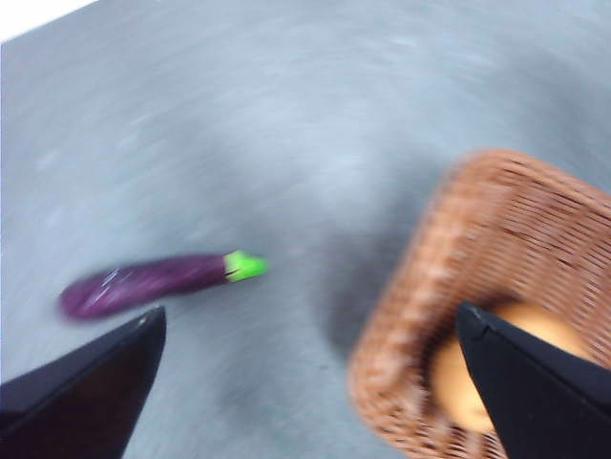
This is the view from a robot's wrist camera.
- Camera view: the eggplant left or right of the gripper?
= left
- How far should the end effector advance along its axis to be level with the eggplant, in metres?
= 0.211
